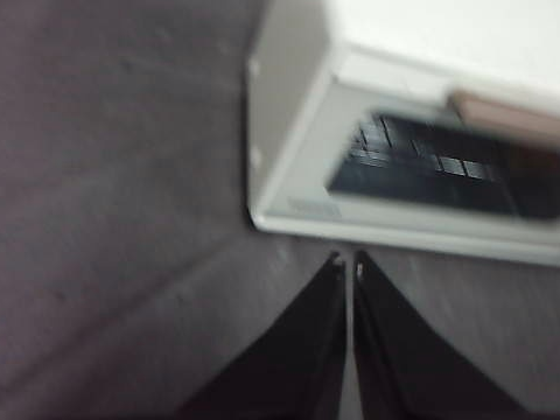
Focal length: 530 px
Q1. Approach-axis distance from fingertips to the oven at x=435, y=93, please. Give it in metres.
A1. Close to 0.189m.

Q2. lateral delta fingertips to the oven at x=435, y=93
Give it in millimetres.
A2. It's 51mm to the right.

